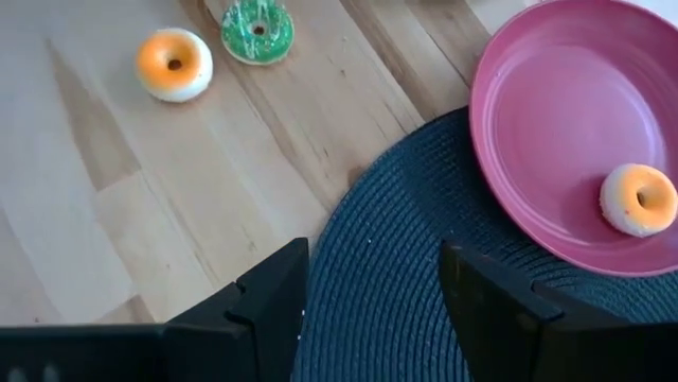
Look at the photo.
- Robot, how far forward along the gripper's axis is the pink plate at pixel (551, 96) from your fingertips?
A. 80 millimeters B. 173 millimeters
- B.
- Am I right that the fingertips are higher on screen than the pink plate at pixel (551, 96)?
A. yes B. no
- B.
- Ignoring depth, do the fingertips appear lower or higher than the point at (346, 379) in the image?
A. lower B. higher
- B.
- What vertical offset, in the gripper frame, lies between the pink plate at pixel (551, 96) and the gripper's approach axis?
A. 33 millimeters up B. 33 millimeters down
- A.
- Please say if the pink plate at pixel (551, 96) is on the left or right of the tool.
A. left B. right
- B.
